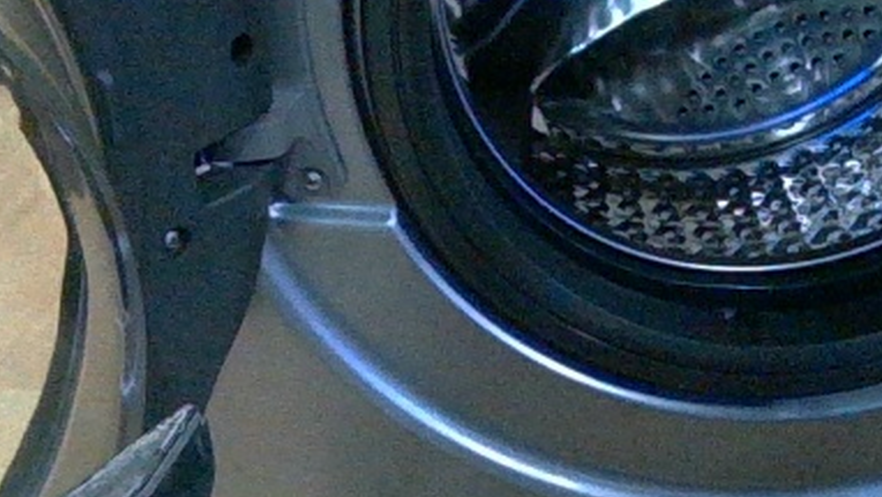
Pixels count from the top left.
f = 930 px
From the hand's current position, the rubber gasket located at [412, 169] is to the left.
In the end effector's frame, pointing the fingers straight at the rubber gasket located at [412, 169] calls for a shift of 4 cm left and 10 cm down.
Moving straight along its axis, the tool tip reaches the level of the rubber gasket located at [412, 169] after 31 cm.
